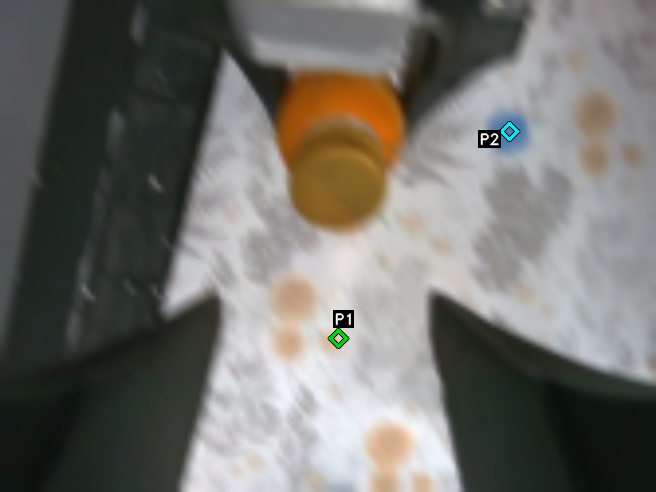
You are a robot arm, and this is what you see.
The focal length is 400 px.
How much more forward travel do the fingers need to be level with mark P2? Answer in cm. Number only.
23.1
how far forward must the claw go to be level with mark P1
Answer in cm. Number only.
9.5
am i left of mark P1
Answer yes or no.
yes
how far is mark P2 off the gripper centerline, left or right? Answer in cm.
16.2 to the right
